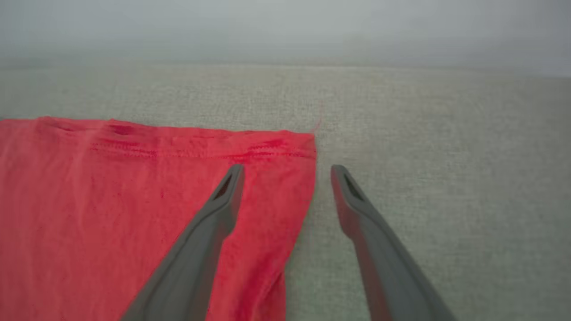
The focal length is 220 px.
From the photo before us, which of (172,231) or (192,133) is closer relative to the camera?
(172,231)

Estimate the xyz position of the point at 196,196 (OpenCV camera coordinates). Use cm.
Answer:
(-7.0, 3.1, 17.3)

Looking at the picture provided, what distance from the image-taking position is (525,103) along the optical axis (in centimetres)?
18.5

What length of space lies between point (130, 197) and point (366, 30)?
12.57 inches

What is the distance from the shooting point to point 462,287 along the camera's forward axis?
12.9cm

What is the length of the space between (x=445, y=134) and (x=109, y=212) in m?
0.281

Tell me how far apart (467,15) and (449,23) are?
19 mm

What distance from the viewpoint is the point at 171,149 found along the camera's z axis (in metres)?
0.197

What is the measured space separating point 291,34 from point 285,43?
1.8cm

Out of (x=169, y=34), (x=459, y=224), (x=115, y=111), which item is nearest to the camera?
(x=459, y=224)

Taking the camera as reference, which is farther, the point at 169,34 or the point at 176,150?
the point at 169,34

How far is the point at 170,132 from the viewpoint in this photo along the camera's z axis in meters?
0.208

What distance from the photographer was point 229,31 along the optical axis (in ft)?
0.974

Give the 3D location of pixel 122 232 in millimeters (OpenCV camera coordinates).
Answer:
(-127, 58, 166)

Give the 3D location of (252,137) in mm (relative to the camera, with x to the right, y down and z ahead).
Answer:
(-29, -19, 198)

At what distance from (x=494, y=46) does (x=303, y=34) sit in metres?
0.249

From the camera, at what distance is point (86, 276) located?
0.153 m

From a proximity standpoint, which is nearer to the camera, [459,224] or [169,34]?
[459,224]

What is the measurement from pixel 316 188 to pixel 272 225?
0.144ft

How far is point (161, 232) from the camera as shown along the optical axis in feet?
0.537

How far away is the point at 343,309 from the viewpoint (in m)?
0.129

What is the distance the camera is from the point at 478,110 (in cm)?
18.2

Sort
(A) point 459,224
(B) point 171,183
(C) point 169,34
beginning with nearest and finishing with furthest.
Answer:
1. (A) point 459,224
2. (B) point 171,183
3. (C) point 169,34
